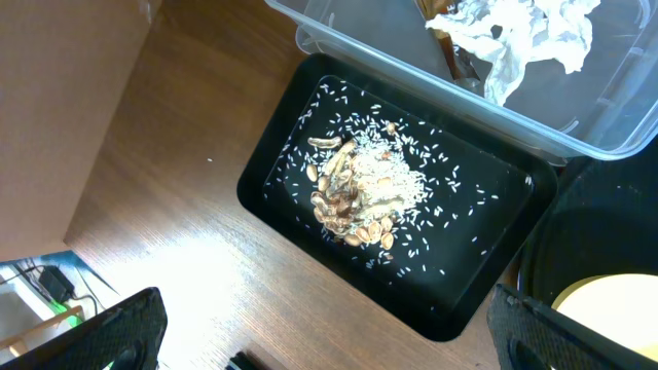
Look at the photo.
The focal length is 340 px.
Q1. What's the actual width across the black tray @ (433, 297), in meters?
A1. around 0.20 meters

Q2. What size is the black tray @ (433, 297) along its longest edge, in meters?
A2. around 0.28 meters

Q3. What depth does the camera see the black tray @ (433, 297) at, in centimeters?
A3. around 34 centimeters

